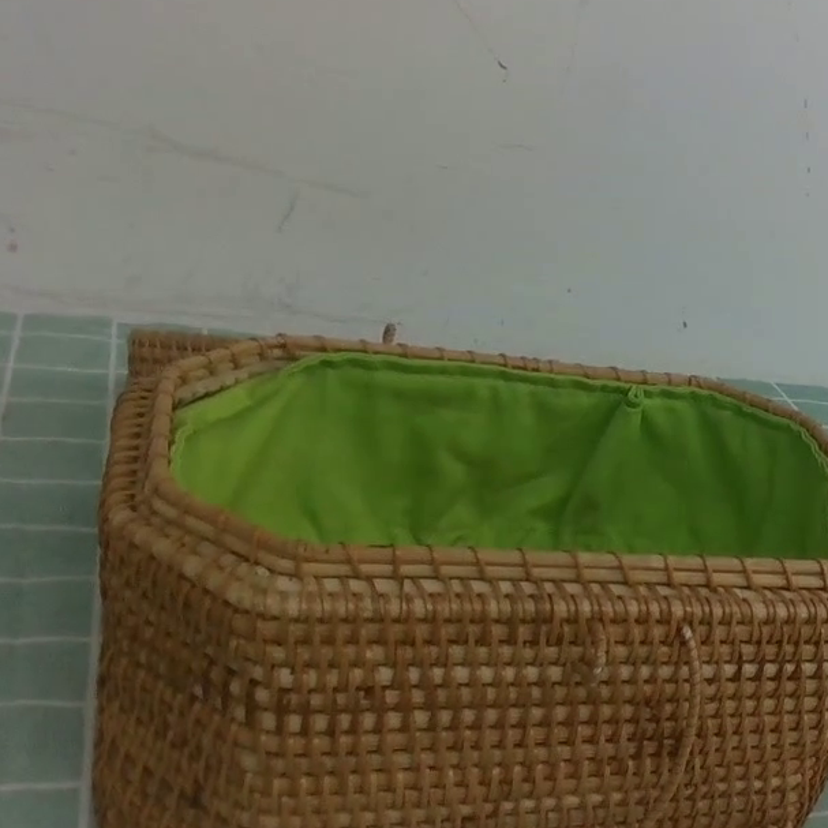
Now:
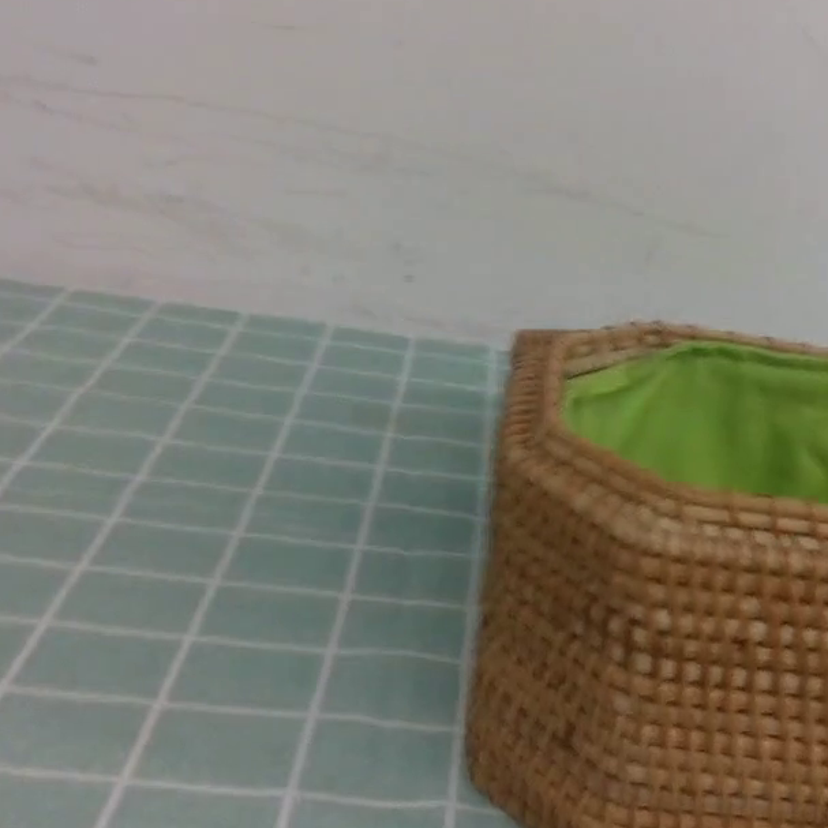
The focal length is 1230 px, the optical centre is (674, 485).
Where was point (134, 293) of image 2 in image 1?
out of view
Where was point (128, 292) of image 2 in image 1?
out of view
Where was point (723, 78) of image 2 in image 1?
[341, 34]
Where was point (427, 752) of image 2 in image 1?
[51, 812]
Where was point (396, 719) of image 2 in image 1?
[16, 778]
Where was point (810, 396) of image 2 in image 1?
[440, 400]
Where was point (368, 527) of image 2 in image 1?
out of view
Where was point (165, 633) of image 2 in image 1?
out of view
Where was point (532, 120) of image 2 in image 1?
[131, 79]
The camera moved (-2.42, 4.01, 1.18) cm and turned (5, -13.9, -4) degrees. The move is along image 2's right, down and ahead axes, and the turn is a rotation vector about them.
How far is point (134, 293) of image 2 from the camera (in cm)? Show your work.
Same point in image 1: out of view, so can't triangulate
Estimated depth: about 72.1 cm
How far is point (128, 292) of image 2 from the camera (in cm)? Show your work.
Same point in image 1: out of view, so can't triangulate
Estimated depth: about 72.0 cm
